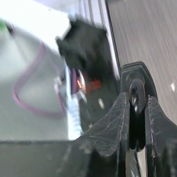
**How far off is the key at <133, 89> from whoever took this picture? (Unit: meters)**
About 0.152 m.

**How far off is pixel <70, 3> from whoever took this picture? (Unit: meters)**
About 0.732 m.

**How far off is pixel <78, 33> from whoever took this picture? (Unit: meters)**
About 0.449 m.

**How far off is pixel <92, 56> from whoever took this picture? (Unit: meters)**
About 0.452 m.

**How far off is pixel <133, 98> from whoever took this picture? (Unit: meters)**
About 0.143 m.

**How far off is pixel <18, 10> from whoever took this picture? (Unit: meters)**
About 0.455 m.

